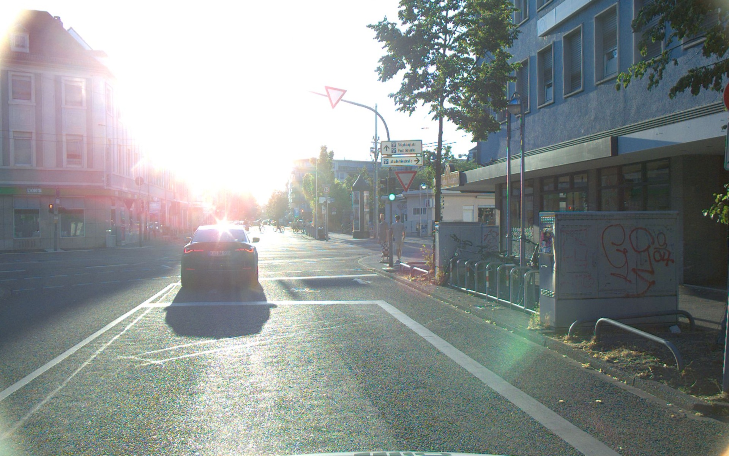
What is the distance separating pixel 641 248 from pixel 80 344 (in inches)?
311

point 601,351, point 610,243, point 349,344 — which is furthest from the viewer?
point 610,243

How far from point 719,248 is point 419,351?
9.36 meters

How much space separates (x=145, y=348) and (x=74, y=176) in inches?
1425

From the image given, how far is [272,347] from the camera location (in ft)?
25.2

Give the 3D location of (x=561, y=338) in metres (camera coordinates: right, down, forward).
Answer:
(2.56, 1.46, 8.21)

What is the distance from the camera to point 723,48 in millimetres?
6440

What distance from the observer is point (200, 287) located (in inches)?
583

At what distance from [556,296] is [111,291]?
1064 cm

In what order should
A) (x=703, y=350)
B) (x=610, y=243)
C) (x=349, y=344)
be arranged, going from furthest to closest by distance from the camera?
(x=610, y=243) > (x=349, y=344) > (x=703, y=350)

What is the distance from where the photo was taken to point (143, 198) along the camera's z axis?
50.6 metres

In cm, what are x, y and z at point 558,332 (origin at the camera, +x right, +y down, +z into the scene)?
(267, 146, 870)

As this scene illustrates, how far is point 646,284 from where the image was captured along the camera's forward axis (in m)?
9.08

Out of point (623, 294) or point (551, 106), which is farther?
point (551, 106)

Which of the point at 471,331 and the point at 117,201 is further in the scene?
the point at 117,201

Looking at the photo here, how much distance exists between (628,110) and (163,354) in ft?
42.4

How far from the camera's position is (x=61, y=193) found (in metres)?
37.3

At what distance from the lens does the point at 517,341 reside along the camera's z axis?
27.2ft

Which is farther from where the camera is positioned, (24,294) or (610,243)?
(24,294)

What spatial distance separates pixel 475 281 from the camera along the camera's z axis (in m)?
15.1

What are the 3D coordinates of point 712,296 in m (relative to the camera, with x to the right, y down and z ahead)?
(6.51, 1.31, 11.66)

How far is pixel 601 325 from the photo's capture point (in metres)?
8.94

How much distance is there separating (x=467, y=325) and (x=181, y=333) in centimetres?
426
